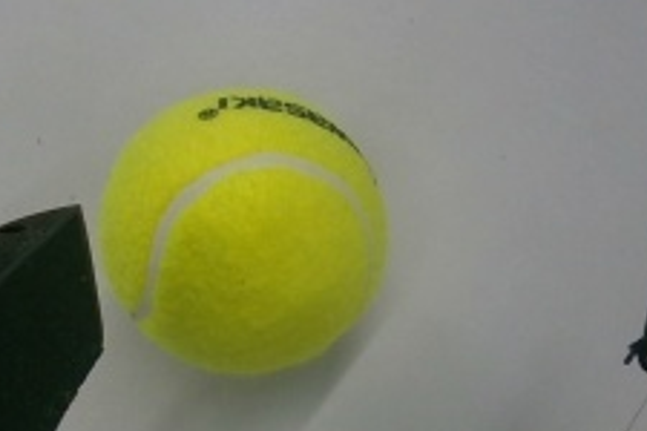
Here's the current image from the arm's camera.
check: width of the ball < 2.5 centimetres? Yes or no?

No.

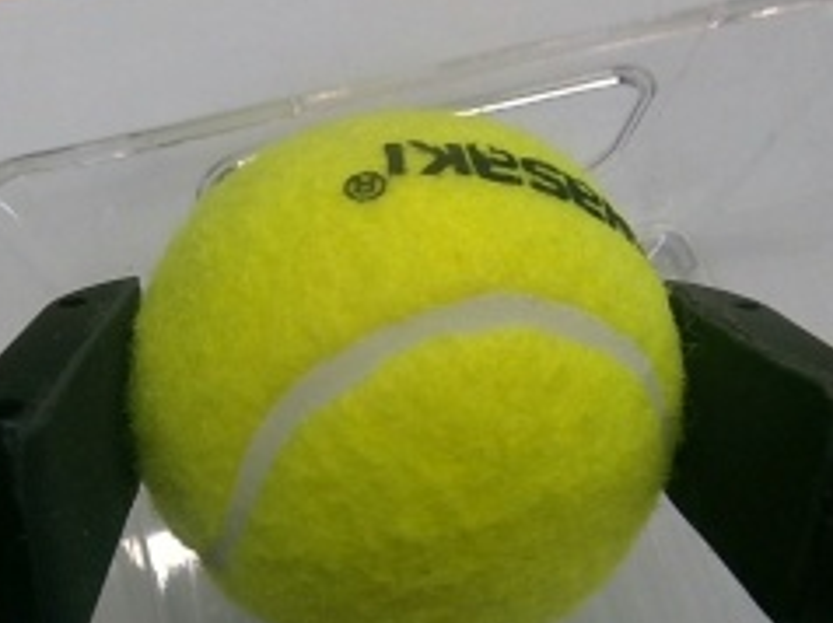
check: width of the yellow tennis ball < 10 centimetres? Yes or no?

Yes.

